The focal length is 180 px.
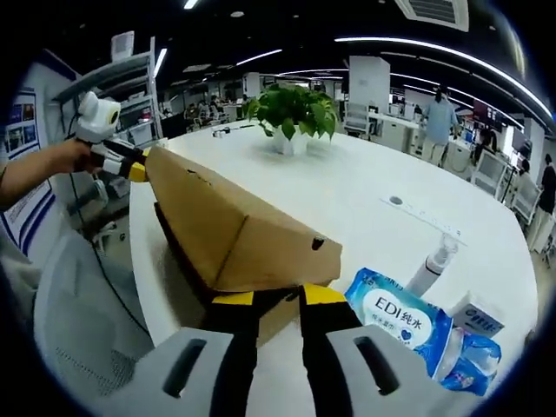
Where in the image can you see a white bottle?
(433, 265)

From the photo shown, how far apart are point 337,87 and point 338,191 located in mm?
6287

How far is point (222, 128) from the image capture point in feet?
4.675

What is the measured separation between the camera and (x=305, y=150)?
75.3 cm

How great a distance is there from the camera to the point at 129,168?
0.209m

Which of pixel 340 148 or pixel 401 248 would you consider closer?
pixel 401 248

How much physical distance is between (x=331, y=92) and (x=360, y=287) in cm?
666.3

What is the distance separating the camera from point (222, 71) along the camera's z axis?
4983mm

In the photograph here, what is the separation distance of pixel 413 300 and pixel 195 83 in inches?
278.41

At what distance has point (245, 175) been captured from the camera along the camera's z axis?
57.5cm

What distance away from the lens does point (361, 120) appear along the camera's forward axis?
8.900 feet

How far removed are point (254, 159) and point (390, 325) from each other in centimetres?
66.9

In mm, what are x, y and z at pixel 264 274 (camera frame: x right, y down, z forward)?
(-7, 35, 89)

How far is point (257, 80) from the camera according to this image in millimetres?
5514

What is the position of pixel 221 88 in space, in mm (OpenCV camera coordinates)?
(-2014, -4163, 5316)

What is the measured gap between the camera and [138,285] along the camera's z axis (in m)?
0.234

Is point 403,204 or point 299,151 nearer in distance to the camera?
point 403,204

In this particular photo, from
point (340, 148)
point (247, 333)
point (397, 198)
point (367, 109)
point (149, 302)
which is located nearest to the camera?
point (247, 333)
